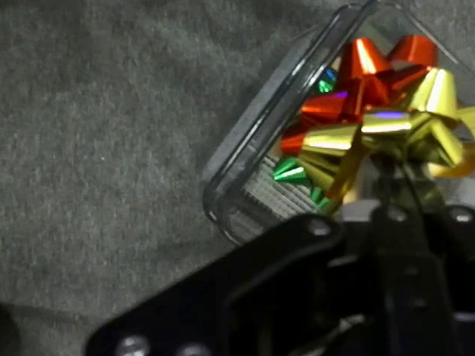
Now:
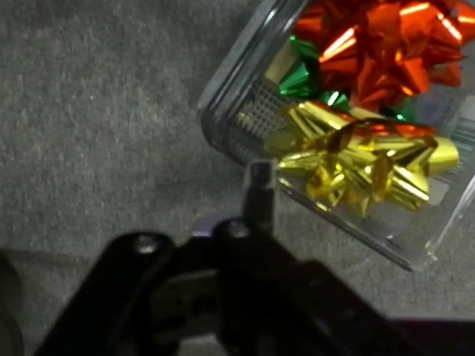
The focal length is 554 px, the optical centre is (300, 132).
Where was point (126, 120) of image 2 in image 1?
[134, 181]
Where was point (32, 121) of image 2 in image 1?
[44, 179]
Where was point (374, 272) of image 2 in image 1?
hidden
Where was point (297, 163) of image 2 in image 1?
hidden
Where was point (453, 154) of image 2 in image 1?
moved
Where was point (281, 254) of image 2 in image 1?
on the gripper
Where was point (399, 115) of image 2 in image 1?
moved
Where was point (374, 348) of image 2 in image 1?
on the gripper
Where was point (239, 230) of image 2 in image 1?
on the gripper
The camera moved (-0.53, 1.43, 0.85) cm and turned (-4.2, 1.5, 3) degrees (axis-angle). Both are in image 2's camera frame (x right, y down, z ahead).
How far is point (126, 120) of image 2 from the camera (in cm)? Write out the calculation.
Same point in image 1: (134, 181)
Lens distortion: small
With the camera's turn undone = (134, 181) rotated by (4.2, -1.5, -3) degrees = (121, 150)
Disparity in y = 150 - 120 = 30 px
Pixels from centre = 150 - 132 = 18 px
Depth = (focal length * move down - pixels from centre * move ahead) / disparity = (554 * 1.43 - 18 * 0.85) / 30 = (792.22 - 15.3) / 30 = 776.92 / 30 = 25.9 cm
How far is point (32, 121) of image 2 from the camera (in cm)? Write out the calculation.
Same point in image 1: (44, 179)
Lens distortion: small
With the camera's turn undone = (44, 179) rotated by (4.2, -1.5, -3) degrees = (29, 152)
Disparity in y = 152 - 121 = 31 px
Pixels from centre = 152 - 132 = 20 px
Depth = (focal length * move down - pixels from centre * move ahead) / disparity = (554 * 1.43 - 20 * 0.85) / 31 = (792.22 - 17) / 31 = 775.22 / 31 = 25.0 cm
